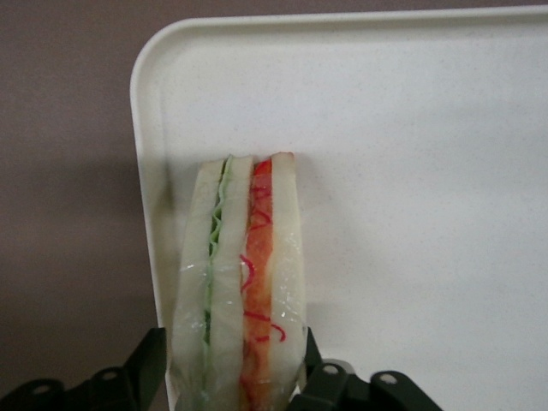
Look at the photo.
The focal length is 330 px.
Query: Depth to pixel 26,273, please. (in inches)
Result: Approximately 7.7 inches
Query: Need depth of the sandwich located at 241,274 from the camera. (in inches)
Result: Approximately 4.8 inches
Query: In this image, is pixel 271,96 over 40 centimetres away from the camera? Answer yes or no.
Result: No
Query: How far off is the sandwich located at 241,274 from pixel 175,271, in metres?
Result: Approximately 0.084 metres
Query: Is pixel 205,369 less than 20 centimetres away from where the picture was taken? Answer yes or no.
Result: Yes
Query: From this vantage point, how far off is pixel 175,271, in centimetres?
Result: Approximately 19.1 centimetres
